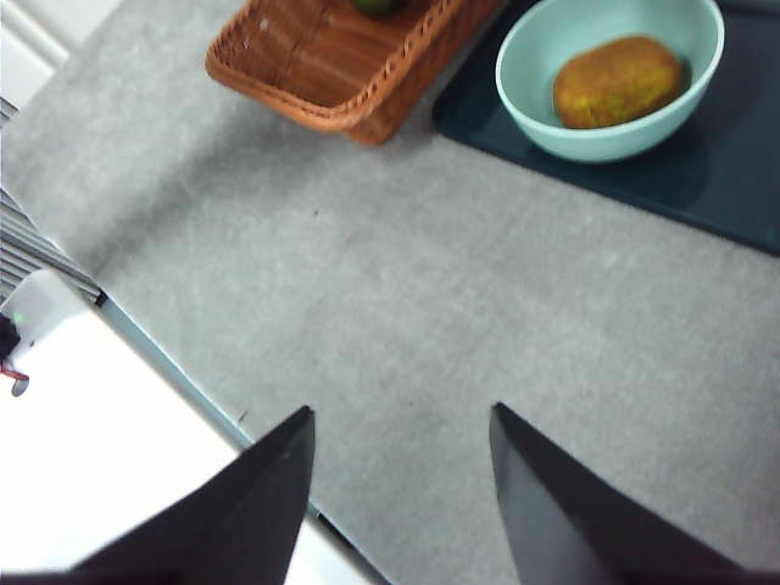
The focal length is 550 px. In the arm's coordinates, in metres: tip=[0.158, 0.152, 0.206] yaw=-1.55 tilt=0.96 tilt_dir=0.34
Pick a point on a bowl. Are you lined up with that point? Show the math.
Bowl: pixel (558, 29)
Spot straight below the gripper: (551, 526)
Error right in the picture ≈ 0.049 m
Error up in the picture ≈ 0.283 m
Picture right, in the arm's axes = (cos(yaw), sin(yaw)) = (cos(-1.55), sin(-1.55)) = (0.021, -1.000)
Picture up, in the arm's axes = (-sin(yaw), cos(yaw)) = (1.000, 0.021)
Move = error right × picture right + error up × picture up = 0.049 × (0.021, -1.000) + 0.283 × (1.000, 0.021) = (0.284, -0.043) m
Goal = tip + move = (0.158, 0.152) + (0.284, -0.043) = (0.442, 0.109) m
Length of the move = √(0.284² + (-0.043)²) = 0.287 m
Lined up (within 0.02 m)? 0.287 ≥ 0.02, so no
